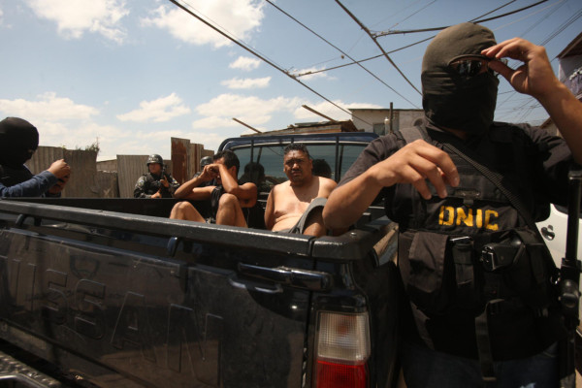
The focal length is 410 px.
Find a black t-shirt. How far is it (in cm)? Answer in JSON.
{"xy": [480, 218], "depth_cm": 96.6}
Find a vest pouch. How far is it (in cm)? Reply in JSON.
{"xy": [427, 271], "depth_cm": 94.4}
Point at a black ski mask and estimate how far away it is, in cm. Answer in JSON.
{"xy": [455, 87], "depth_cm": 103.2}
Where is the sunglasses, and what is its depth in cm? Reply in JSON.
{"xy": [473, 65], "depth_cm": 101.4}
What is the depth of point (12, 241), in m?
1.354
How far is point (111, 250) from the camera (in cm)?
111.7
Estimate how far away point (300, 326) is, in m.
0.851
